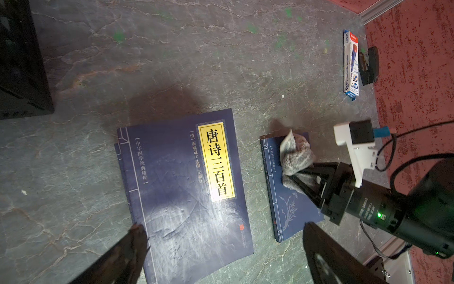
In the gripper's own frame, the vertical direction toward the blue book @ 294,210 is down.
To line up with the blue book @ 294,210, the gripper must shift right.
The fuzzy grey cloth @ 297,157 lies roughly 0.23 m from the fingertips.
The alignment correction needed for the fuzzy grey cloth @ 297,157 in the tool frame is 0.13 m to the right and 0.07 m down.
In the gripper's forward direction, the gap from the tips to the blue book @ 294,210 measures 0.17 m.
